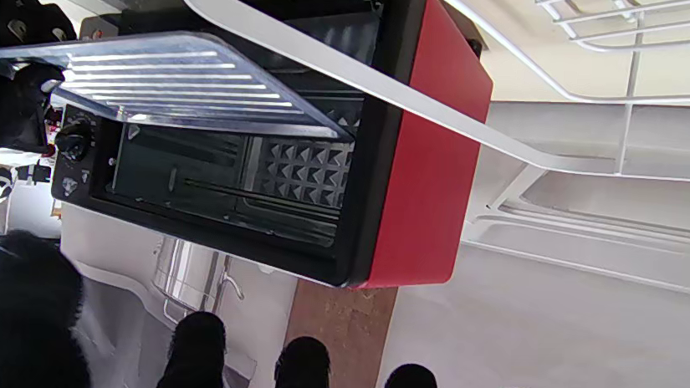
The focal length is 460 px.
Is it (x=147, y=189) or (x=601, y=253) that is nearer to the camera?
(x=147, y=189)

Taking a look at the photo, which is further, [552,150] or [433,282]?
[552,150]

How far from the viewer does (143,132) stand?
1.272 ft

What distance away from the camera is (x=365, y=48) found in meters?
0.26

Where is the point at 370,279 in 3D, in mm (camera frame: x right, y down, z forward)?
(13, 46, 246)

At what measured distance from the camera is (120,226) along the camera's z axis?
90.8 cm

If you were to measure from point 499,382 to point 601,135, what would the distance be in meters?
0.28

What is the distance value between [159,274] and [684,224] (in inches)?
29.74

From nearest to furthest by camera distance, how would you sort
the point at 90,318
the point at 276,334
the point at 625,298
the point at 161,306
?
the point at 625,298, the point at 276,334, the point at 161,306, the point at 90,318

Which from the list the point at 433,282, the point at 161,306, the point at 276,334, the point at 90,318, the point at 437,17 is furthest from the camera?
the point at 90,318

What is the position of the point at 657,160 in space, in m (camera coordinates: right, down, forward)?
(0.296, -0.031, 0.467)

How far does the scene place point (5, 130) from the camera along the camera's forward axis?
0.938ft

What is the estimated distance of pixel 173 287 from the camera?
771mm

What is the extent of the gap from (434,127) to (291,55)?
14.2 cm

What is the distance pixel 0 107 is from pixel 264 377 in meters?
0.49

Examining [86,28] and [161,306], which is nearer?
[86,28]

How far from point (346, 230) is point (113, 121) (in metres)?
0.25

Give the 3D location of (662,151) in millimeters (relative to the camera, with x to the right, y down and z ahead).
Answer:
(300, -39, 466)

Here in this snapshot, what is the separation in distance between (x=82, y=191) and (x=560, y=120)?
46.7 cm

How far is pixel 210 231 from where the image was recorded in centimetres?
28.9

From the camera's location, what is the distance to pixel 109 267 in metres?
0.92

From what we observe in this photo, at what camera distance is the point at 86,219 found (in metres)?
0.97

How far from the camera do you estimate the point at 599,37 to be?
31.0 centimetres
